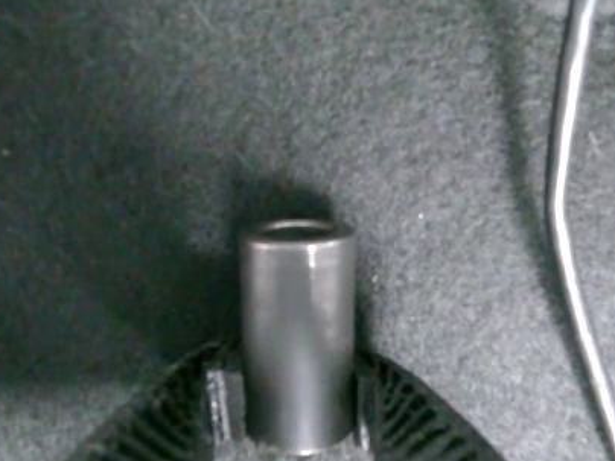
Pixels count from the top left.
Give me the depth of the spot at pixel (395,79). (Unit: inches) 4.7 in
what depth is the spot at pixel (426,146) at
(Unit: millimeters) 121 mm
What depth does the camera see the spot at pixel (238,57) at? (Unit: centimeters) 11.9 cm
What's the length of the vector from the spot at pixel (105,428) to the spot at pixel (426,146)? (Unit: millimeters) 69 mm
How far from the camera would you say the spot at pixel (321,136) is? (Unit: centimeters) 12.1 cm
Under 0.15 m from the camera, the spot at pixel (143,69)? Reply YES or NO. YES
